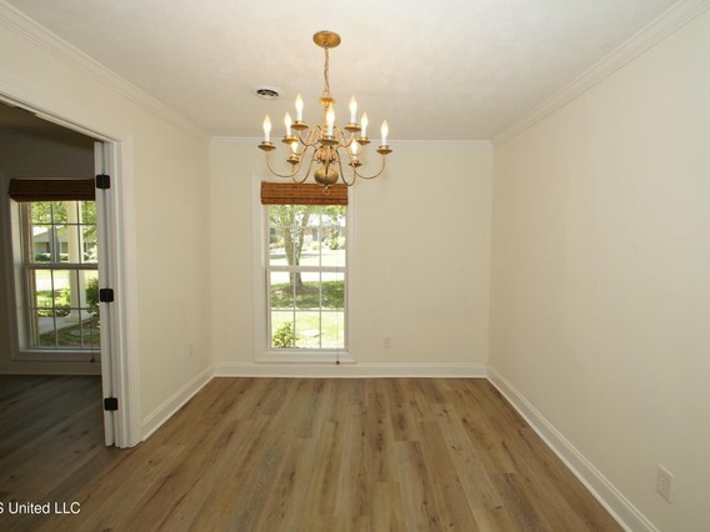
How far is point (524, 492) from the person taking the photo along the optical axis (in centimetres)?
202

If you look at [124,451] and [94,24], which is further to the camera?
[124,451]

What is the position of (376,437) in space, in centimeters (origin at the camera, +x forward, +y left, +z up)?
(262, -17, -130)

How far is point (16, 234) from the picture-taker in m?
3.93

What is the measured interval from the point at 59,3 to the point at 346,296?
293 cm

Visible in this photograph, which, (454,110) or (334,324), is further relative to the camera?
(334,324)

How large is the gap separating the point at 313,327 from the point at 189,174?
197 cm

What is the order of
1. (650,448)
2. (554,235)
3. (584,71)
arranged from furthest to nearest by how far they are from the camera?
(554,235), (584,71), (650,448)

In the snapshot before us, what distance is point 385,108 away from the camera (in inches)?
106

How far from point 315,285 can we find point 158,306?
1520mm

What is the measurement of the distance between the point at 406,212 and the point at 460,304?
1.15 m

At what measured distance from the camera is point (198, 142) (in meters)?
3.47

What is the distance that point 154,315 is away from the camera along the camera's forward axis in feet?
9.23

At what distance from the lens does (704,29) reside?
4.46 ft

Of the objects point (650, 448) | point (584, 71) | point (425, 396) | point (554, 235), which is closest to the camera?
point (650, 448)

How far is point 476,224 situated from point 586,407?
6.82 feet

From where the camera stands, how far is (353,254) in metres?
3.72

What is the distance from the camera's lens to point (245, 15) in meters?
1.63

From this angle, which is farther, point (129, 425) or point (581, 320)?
point (129, 425)

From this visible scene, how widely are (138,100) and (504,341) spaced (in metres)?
3.65

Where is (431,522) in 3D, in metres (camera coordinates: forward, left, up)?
(1.82, -0.41, -1.36)

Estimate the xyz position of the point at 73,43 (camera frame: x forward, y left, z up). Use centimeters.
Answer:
(195, 150, 119)

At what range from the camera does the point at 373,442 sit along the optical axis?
256 cm
